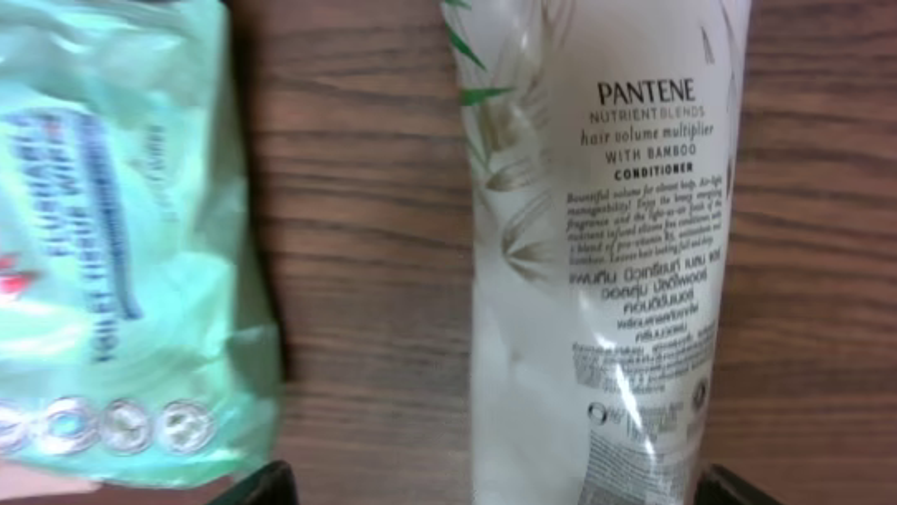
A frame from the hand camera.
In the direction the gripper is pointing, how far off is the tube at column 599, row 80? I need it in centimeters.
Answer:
2.9
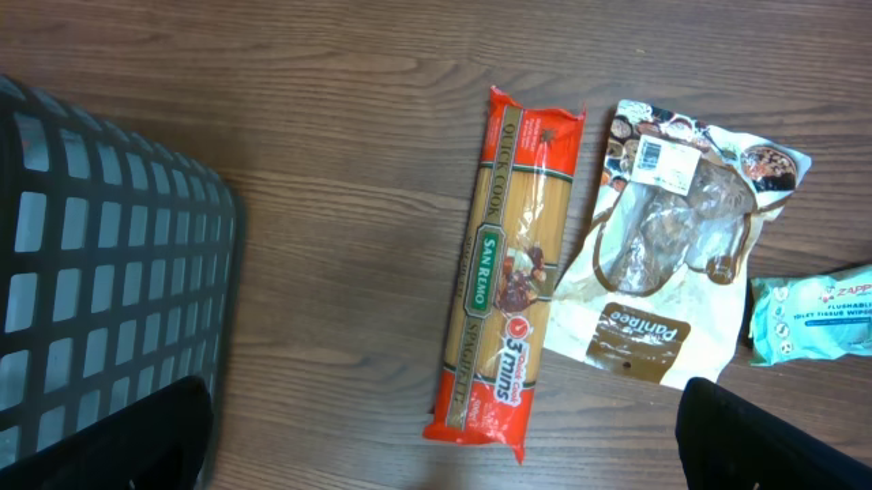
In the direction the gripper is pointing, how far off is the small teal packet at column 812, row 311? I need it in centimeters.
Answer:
22.6
